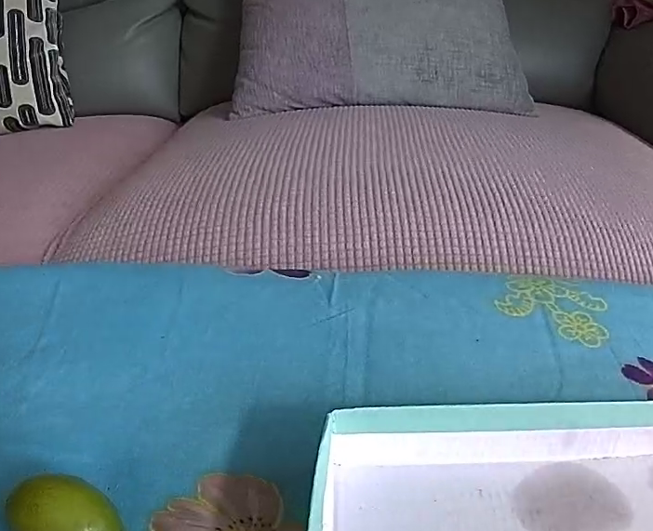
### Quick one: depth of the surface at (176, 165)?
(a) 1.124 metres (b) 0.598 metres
(b) 0.598 metres

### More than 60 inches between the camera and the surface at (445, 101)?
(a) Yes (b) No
(b) No

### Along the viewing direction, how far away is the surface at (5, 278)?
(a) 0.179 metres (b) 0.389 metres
(b) 0.389 metres

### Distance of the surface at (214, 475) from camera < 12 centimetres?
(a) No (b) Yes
(a) No

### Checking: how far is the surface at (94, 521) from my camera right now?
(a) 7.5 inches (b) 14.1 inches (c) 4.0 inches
(a) 7.5 inches

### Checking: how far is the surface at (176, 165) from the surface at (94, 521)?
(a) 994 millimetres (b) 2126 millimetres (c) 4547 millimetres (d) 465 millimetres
(d) 465 millimetres

